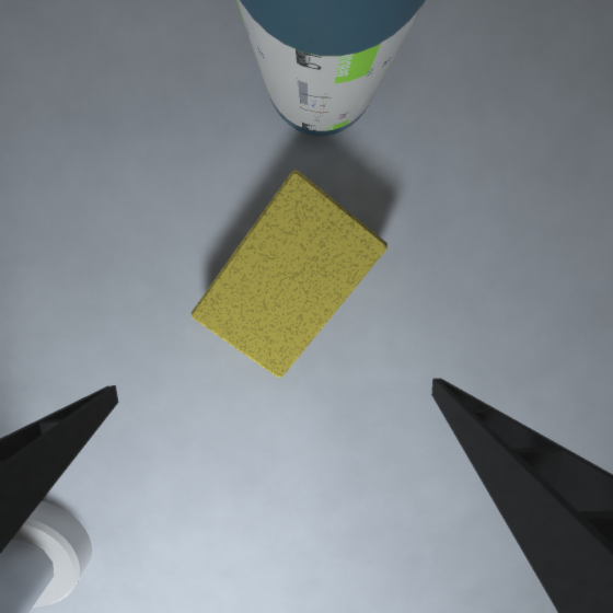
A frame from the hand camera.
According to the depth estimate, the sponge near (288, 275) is 21.9 cm from the camera.
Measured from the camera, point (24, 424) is 27.8 cm away.
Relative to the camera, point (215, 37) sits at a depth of 21.3 cm.
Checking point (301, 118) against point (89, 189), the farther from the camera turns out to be point (89, 189).
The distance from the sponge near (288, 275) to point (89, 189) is 14.2 cm.
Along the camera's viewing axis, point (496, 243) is 24.1 cm out.
